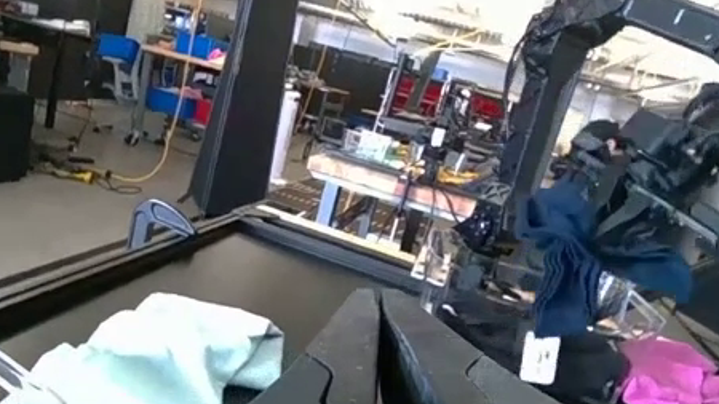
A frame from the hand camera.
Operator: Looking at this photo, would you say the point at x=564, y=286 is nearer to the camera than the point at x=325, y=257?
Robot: yes
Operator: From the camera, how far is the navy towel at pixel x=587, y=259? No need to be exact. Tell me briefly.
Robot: 51cm or so.
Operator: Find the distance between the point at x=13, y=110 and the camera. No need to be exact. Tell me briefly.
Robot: I'd say 352cm.
